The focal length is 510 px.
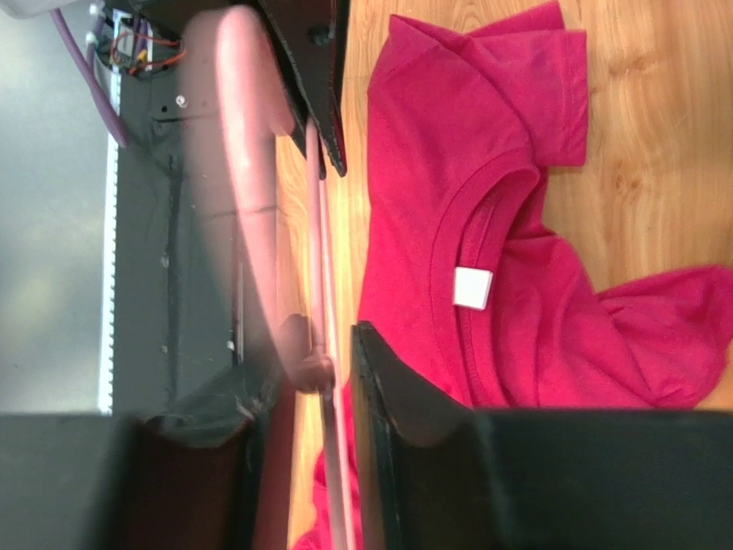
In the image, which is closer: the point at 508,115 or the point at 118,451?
the point at 118,451

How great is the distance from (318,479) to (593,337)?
22.4 cm

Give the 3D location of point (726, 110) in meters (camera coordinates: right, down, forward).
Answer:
(0.258, -0.119, 0.384)

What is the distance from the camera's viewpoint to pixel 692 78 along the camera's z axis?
0.39m

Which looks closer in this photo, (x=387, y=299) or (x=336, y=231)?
(x=387, y=299)

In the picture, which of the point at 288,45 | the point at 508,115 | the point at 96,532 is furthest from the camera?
the point at 508,115

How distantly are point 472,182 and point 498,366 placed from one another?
0.13 meters

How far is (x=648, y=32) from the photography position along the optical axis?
15.66 inches

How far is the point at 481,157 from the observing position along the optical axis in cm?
37.5

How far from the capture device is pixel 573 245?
0.39 m

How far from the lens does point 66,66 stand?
48.5cm

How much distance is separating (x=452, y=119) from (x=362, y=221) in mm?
106

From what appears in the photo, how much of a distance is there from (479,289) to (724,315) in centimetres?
17.3

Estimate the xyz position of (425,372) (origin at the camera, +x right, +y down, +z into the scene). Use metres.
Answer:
(0.041, 0.070, 0.371)

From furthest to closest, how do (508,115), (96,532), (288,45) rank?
1. (508,115)
2. (288,45)
3. (96,532)

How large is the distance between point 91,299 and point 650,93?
0.50m

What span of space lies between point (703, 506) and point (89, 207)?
0.52 m

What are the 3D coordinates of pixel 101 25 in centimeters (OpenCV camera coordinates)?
(-25.9, -24.4, 47.6)

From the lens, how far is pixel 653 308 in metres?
0.36

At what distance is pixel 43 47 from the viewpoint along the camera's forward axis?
493mm

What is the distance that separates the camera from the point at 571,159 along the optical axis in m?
0.38

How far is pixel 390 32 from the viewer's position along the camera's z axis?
39.4 cm
